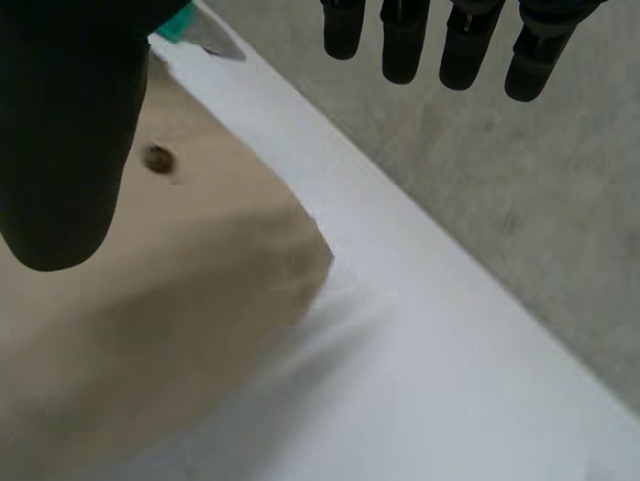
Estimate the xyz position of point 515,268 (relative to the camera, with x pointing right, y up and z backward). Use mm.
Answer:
(272, -38, -602)

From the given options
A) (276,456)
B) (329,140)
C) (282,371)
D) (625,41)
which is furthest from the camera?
(329,140)

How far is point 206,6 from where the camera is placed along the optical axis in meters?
0.83

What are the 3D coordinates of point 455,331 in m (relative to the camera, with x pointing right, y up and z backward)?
(0.134, -0.090, -0.427)

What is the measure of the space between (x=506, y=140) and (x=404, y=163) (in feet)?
0.49

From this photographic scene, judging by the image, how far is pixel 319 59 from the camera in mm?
716

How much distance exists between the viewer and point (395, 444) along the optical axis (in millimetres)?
274

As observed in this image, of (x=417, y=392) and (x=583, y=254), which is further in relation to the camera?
(x=583, y=254)

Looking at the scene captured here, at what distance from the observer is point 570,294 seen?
1.866 ft

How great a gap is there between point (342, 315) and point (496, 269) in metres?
0.36

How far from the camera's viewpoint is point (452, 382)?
0.36 meters

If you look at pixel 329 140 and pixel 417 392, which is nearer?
pixel 417 392

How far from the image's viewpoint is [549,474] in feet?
1.12

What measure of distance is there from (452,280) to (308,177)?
0.21 m

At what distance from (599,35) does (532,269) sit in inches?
11.74

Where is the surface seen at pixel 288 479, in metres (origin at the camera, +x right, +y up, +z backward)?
(-0.016, -0.120, -0.218)

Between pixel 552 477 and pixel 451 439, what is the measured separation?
109mm

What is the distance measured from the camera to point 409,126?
0.65 meters

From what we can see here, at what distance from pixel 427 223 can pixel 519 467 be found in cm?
35.3

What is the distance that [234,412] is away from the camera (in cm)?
22.8

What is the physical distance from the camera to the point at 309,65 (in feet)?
2.39

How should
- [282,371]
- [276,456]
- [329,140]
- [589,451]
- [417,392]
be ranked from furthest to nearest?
[329,140]
[589,451]
[417,392]
[282,371]
[276,456]

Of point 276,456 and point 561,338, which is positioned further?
point 561,338
